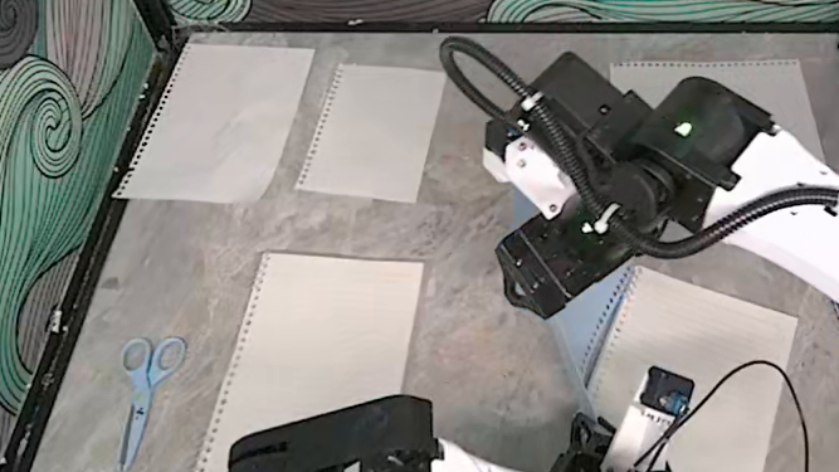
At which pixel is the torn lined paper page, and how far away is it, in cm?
(222, 125), 112.8 cm
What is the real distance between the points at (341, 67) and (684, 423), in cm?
68.6
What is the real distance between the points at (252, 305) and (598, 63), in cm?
51.9
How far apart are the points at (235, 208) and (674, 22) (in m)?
0.63
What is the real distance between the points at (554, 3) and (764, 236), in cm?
77.8
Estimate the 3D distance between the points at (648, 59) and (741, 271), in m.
0.33
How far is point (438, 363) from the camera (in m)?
0.94
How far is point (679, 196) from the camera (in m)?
0.54
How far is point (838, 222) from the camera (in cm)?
50.1
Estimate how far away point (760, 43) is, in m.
1.21
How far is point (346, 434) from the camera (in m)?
0.47
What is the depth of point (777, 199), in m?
0.49
